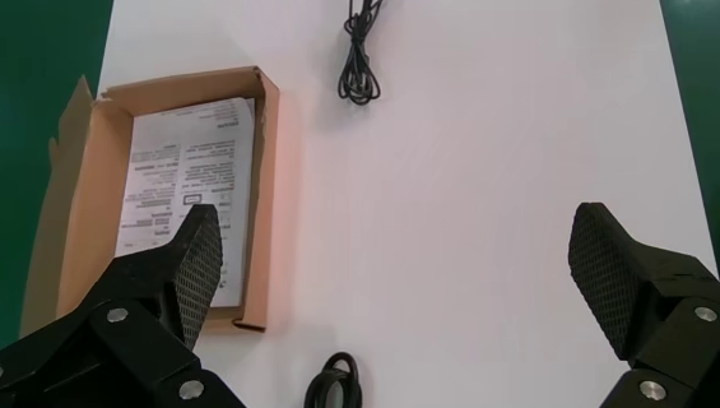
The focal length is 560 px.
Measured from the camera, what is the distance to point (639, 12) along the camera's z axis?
501 mm

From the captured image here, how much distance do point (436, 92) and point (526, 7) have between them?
12.1 centimetres

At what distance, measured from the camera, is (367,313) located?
487 mm

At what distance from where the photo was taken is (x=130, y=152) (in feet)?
2.00

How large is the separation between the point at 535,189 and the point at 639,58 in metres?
0.15

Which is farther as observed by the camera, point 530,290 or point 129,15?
point 129,15

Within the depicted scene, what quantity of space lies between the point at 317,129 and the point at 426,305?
20.4cm

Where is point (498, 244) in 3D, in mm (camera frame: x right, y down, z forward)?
(119, 34, 476)

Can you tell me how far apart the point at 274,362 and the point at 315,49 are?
31.8 cm

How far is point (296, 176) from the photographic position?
54.6cm

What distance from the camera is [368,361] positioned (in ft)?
1.55

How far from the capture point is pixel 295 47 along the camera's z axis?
590mm

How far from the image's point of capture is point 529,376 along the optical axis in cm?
44.0

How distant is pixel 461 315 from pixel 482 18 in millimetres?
286

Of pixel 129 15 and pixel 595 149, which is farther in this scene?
pixel 129 15

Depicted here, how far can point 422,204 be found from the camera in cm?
50.4

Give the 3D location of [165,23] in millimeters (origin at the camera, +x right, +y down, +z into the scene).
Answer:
(-230, -213, 648)

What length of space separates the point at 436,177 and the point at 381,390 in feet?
0.63

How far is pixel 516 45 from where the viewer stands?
1.711ft

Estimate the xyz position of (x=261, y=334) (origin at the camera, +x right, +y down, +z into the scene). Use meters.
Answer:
(-0.088, 0.117, 0.501)
